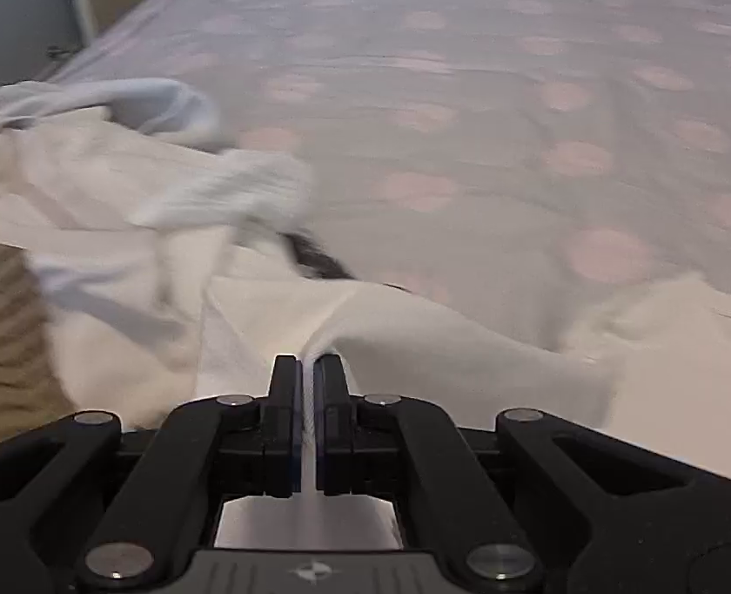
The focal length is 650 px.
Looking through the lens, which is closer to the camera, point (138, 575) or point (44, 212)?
point (138, 575)

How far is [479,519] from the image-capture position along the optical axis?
0.240 ft

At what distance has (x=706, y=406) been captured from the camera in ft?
1.355

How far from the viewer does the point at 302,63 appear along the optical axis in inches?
32.71

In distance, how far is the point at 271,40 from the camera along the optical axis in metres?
0.897

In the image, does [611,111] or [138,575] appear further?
[611,111]

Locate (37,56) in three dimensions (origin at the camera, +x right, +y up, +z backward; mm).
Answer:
(-989, 710, -1705)

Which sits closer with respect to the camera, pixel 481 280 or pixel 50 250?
pixel 50 250

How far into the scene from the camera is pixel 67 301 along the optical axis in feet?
0.929

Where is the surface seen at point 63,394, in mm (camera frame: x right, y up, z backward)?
(-130, -45, -264)

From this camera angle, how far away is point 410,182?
62.4 centimetres

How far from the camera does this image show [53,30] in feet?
5.676

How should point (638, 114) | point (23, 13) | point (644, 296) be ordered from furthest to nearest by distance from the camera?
point (23, 13) > point (638, 114) > point (644, 296)

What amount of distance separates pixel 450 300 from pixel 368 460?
1.344 ft

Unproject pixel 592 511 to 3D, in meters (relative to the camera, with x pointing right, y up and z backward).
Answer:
(0.027, -0.026, -0.072)

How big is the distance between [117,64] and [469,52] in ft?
1.699

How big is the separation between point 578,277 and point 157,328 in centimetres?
35.0

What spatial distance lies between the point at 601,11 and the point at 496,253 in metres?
0.632

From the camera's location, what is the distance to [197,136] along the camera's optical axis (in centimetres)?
54.2

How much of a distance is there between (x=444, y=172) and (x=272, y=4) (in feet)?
1.875

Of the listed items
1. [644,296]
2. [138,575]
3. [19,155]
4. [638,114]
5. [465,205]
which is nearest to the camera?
[138,575]

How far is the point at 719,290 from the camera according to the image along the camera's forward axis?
0.497m

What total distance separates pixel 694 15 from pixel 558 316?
778 millimetres
